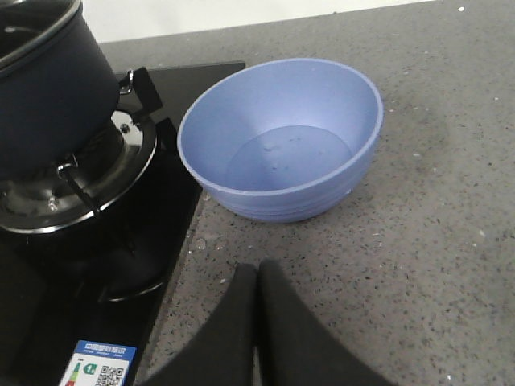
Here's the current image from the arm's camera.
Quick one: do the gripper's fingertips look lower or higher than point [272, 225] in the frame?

lower

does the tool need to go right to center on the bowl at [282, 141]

yes

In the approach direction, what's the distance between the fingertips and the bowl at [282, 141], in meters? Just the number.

0.250

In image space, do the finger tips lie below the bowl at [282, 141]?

yes

